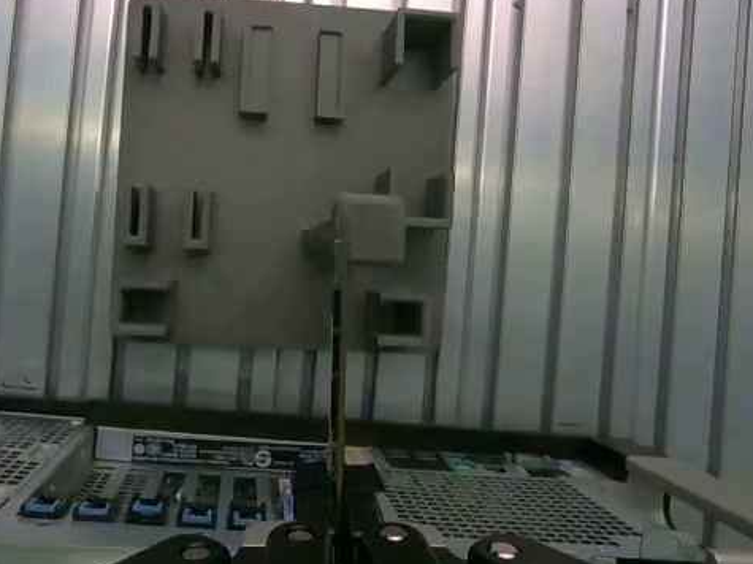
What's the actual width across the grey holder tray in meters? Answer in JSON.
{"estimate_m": 0.198}

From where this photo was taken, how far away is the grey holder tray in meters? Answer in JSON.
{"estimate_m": 0.391}

